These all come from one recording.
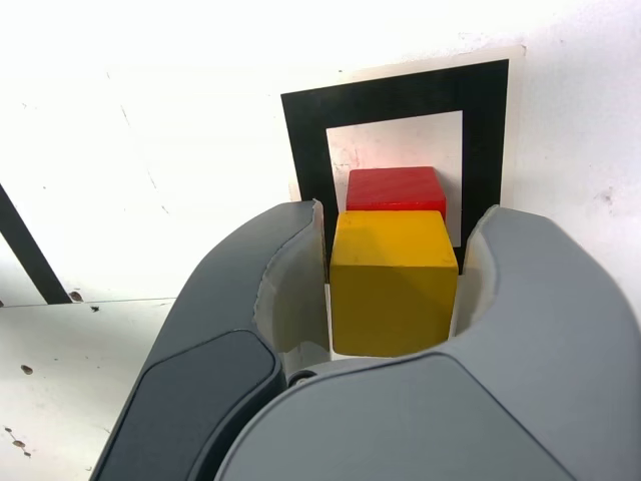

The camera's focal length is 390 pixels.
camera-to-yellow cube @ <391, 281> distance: 12.3 cm.
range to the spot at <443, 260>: 12.1 cm.
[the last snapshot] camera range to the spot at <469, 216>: 19.6 cm.
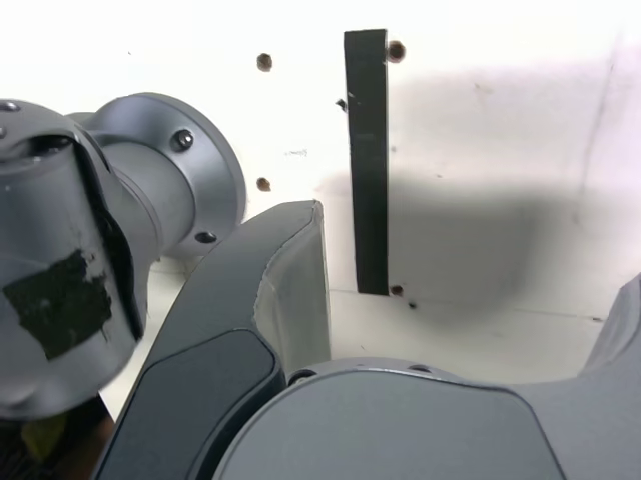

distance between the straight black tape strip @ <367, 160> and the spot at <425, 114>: 3.7 cm.
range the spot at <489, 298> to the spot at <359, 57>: 15.3 cm.
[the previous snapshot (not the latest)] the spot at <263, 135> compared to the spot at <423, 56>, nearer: The spot at <423, 56>.
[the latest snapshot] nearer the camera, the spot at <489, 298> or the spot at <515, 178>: The spot at <515, 178>.
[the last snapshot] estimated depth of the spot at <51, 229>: 14.0 cm.
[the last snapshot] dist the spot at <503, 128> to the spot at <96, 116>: 21.5 cm.
